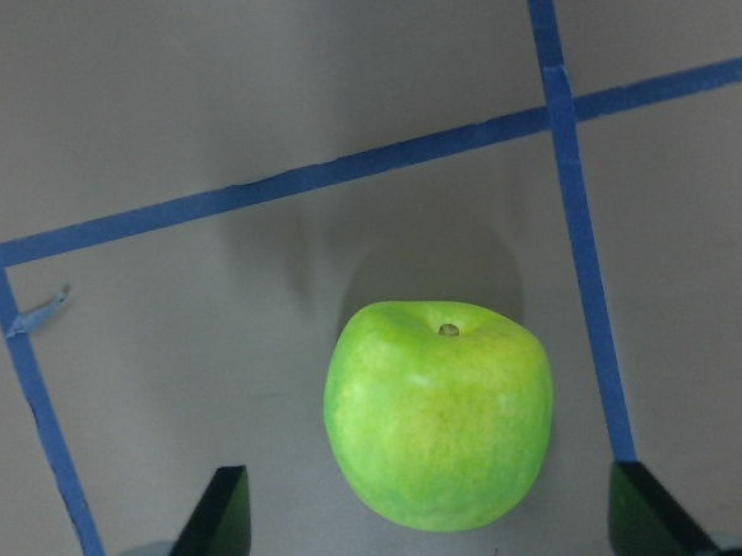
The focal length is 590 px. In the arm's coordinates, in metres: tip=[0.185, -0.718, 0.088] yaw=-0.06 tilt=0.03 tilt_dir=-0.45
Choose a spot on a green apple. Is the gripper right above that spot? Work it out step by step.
Green apple: at (437, 412)
Spot straight below the gripper: (418, 443)
Error right in the image: about 0.006 m
Error up in the image: about 0.009 m
Image right, in the arm's axes = (cos(yaw), sin(yaw)) = (cos(-0.06), sin(-0.06)) = (0.998, -0.060)
Image up, in the arm's axes = (-sin(yaw), cos(yaw)) = (0.060, 0.998)
Move = error right * image right + error up * image up = 0.006 * (0.998, -0.060) + 0.009 * (0.060, 0.998) = (0.007, 0.009) m
New position = tip + move = (0.185, -0.718) + (0.007, 0.009) = (0.192, -0.709) m
Length of the move = sqrt(0.007^2 + 0.009^2) = 0.011 m
Lined up (within 0.02 m)? 0.011 < 0.02, so yes
